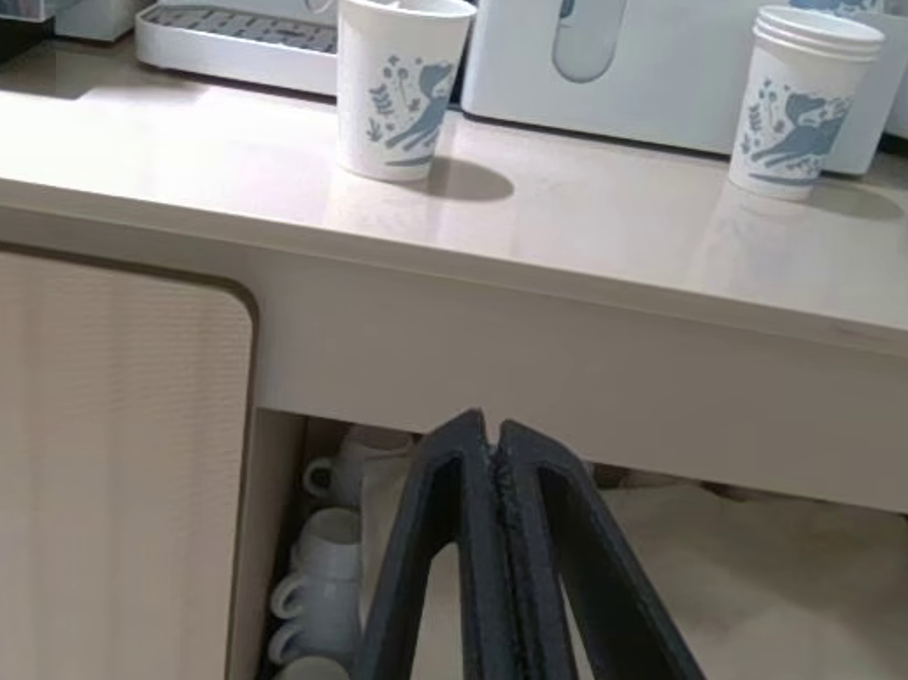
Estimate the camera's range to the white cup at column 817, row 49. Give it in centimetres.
Looks like 65.5 cm.
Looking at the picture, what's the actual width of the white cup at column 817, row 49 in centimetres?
I'd say 5.9 cm.
